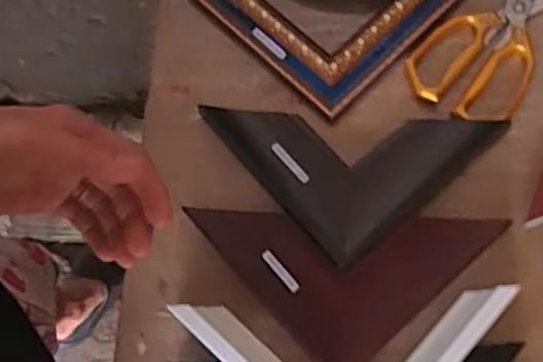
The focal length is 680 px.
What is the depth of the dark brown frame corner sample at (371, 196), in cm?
62.2
